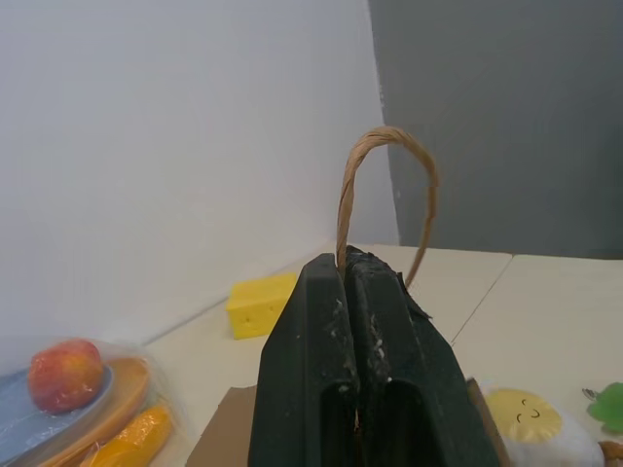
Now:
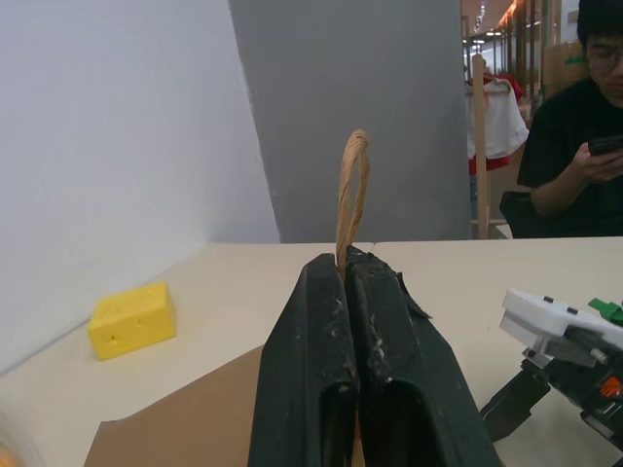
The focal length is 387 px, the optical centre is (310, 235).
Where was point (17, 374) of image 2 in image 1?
[168, 339]
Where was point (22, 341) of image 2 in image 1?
[173, 311]
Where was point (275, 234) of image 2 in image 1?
[395, 236]
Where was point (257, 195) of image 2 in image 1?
[380, 195]
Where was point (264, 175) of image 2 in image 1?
[388, 175]
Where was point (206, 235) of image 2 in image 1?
[329, 232]
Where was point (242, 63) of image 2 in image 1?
[376, 63]
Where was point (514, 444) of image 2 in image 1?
out of view
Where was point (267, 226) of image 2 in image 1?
[387, 226]
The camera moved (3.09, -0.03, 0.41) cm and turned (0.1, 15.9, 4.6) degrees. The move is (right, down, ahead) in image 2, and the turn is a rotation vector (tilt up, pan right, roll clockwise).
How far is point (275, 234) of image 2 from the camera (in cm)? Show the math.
Same point in image 1: (395, 236)
Lens distortion: small
Without the rotation = (395, 236) rotated by (-0.1, -15.9, -4.6) degrees = (286, 234)
Parallax in x = 286 - 275 = 11 px
Pixels from centre = 286 - 310 = -24 px
Depth = (focal length * move right - pixels from centre * move ahead) / parallax = (387 * 3.09 - (-24) * 0.41) / 11 = (1195.83 - (-9.84)) / 11 = 1205.67 / 11 = 109.6 cm
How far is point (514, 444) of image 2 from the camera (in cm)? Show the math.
Same point in image 1: out of view, so can't triangulate
Depth: about 26.6 cm
